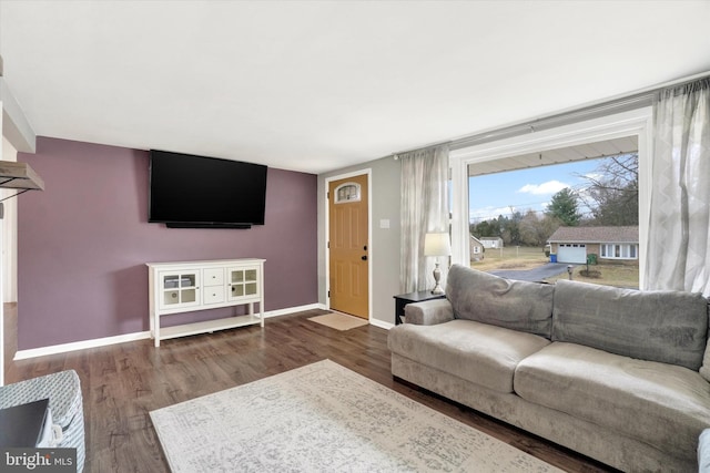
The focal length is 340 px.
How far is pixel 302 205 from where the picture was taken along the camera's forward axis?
5.41 meters

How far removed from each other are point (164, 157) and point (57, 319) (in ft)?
6.72

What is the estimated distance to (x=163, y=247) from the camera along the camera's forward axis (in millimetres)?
4152

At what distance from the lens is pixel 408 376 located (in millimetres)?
2693

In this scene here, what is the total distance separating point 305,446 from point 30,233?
355 cm

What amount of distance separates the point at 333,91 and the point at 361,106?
0.35m

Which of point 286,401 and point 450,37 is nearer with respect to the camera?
point 450,37

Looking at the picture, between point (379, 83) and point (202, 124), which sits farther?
point (202, 124)

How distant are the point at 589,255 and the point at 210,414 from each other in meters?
3.28

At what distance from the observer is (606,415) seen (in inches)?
66.3

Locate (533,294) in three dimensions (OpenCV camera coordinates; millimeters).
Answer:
(1429, 463, 2693)

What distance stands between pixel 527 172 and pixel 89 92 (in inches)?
147

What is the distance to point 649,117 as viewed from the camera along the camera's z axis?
2494 millimetres

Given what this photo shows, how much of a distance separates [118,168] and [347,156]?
2.69 m

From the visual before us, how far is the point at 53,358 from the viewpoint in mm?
3367

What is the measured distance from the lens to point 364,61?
2016 millimetres

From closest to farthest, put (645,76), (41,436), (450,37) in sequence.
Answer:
(41,436), (450,37), (645,76)

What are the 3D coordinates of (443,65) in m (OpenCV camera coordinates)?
(0.55, -1.06, 2.08)

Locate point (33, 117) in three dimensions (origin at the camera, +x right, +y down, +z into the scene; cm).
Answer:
(-277, -102, 289)

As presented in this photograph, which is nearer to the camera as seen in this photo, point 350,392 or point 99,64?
point 99,64

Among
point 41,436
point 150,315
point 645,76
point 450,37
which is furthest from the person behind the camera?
point 150,315

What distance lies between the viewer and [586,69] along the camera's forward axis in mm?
2119

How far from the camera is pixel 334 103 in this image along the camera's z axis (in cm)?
265
